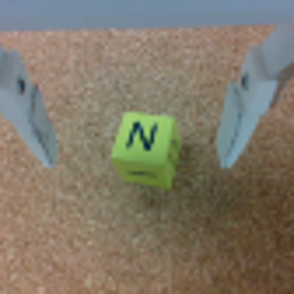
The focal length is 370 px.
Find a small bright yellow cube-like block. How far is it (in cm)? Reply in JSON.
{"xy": [145, 148], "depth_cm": 22.7}
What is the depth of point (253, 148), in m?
0.252
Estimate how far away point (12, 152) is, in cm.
28.7
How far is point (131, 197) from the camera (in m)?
0.249
